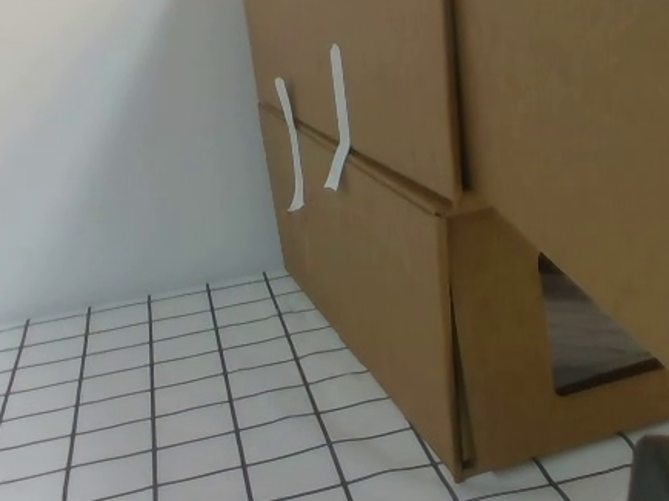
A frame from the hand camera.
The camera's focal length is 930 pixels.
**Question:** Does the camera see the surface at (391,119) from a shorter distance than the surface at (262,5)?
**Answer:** yep

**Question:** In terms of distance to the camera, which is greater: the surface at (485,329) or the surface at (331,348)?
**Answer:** the surface at (331,348)

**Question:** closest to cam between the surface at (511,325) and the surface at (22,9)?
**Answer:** the surface at (511,325)

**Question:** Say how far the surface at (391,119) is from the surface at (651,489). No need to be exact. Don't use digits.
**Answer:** thirty-five centimetres

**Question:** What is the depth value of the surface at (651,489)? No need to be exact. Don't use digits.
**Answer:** ten centimetres

